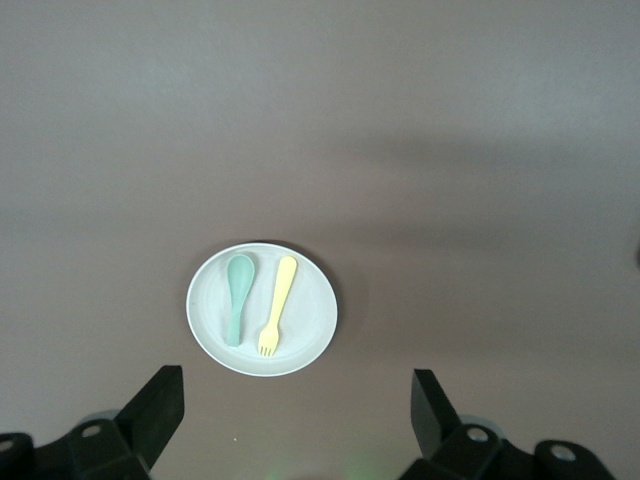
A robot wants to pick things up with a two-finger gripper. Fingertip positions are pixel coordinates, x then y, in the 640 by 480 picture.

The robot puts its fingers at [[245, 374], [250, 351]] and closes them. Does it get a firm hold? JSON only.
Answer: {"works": true}

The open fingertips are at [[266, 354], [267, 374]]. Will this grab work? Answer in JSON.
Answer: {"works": true}

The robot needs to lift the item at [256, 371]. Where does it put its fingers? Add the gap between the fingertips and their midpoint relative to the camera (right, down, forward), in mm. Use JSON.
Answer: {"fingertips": [[187, 330], [219, 330]], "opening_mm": 44, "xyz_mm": [-165, 119, 533]}

